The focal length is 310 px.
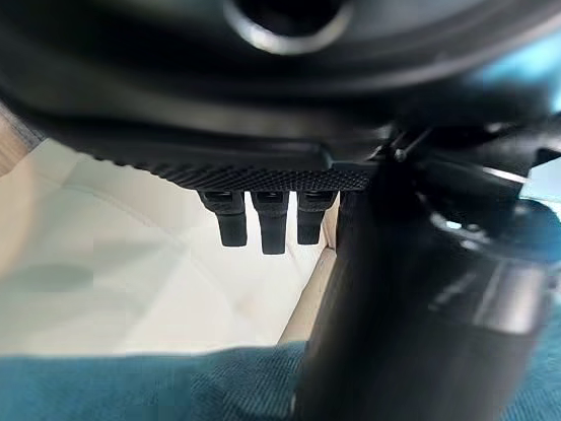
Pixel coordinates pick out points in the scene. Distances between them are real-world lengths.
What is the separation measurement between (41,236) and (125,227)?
8.3cm

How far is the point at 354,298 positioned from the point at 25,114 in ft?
0.23

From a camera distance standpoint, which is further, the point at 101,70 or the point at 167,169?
the point at 167,169

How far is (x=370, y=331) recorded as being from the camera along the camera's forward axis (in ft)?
0.20

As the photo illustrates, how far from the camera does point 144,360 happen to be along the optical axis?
9.5 centimetres

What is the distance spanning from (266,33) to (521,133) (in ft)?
0.17

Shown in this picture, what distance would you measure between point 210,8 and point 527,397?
4.41 inches

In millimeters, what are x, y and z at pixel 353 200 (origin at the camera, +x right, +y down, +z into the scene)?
(20, -3, 84)

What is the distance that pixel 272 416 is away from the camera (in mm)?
81

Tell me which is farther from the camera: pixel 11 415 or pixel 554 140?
pixel 11 415

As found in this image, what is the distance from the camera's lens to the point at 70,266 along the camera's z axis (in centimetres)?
36.0

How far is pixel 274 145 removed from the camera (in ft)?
0.20

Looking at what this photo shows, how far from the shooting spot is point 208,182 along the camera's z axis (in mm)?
89

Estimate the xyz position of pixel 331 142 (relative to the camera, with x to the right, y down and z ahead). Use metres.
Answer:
(0.010, -0.014, 0.062)

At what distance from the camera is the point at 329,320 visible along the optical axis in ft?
0.24

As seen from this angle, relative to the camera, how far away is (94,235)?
38.2cm

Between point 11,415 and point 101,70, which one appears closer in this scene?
point 101,70
